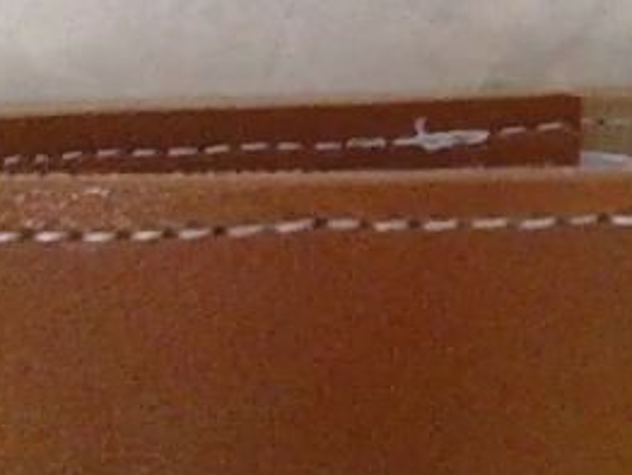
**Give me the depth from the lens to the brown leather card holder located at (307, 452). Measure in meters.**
about 0.065 meters

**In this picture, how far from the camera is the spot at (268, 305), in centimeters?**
about 6.1 centimeters

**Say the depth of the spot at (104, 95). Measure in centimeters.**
about 7.7 centimeters

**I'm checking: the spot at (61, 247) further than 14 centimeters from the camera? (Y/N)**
N

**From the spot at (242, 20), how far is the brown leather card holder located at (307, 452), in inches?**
about 1.3 inches

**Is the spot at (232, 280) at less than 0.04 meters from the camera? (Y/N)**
N

